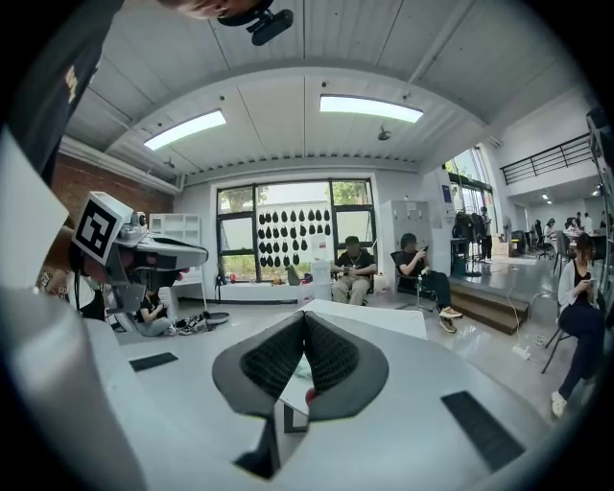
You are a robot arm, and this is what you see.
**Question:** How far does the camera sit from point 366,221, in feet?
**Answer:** Point 366,221 appears at a camera distance of 10.2 ft.

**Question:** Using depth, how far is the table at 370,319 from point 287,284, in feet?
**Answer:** The estimated distance from point 287,284 to the table at 370,319 is 7.6 ft.

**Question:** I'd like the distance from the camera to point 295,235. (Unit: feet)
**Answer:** Relative to the camera, point 295,235 sits at a depth of 10.0 ft.

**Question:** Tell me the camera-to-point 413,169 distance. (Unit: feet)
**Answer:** Point 413,169 has a depth from the camera of 8.8 ft.

